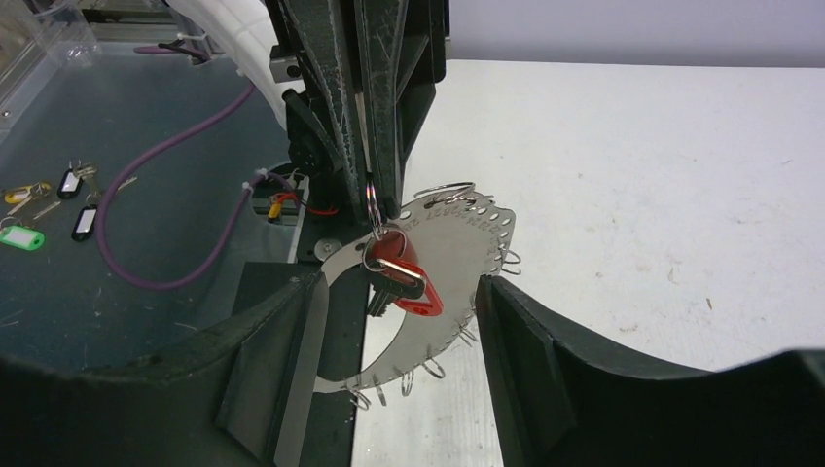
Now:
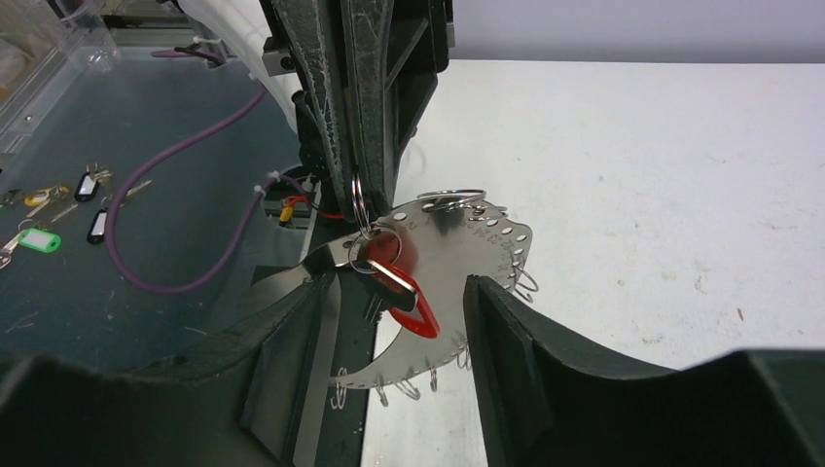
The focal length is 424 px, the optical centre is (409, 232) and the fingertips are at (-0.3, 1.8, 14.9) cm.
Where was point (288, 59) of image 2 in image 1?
[294, 68]
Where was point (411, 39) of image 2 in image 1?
[414, 55]
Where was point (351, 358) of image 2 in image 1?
[341, 351]
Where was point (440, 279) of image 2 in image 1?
[439, 268]
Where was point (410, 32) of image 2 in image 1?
[413, 48]
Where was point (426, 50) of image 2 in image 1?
[426, 63]
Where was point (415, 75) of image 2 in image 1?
[416, 86]
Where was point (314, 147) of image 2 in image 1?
[305, 145]
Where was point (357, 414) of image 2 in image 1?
[348, 405]
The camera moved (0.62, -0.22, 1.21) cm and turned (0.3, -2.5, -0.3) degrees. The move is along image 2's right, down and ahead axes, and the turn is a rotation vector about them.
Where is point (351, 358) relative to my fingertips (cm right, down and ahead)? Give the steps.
Match in image 1: (341, 351)
Lens distortion: small
Corrected for the turn = (341, 351) rotated by (-0.3, 2.5, 0.3) degrees = (359, 352)
Disparity in x = 359 − 351 = 8 px, too small to triangulate
Depth ≈ 38.5 cm
Right of the camera = (x − centre x) × depth ÷ focal length = (351 − 409) × 38.5 ÷ 424 = -5.3 cm
Down from the camera = (y − centre y) × depth ÷ focal length = (358 − 232) × 38.5 ÷ 424 = 11.4 cm
Offset = (right, down, depth) − fingertips = (-5.3, 11.4, 38.5) − (-0.3, 1.8, 14.9) = (-5.0, 9.6, 23.6) cm
Between the fingers? no
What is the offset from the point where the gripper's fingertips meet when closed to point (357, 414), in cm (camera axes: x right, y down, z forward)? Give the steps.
Match in image 1: (348, 405)
Lens distortion: small
Corrected for the turn = (348, 405) rotated by (-0.3, 2.5, 0.3) degrees = (366, 406)
Disparity in x = 366 − 357 = 9 px, too small to triangulate
Depth ≈ 36.0 cm
Right of the camera = (x − centre x) × depth ÷ focal length = (357 − 409) × 36.0 ÷ 424 = -4.4 cm
Down from the camera = (y − centre y) × depth ÷ focal length = (414 − 232) × 36.0 ÷ 424 = 15.5 cm
Offset = (right, down, depth) − fingertips = (-4.4, 15.5, 36.0) − (-0.3, 1.8, 14.9) = (-4.1, 13.7, 21.1) cm
Between the fingers? no
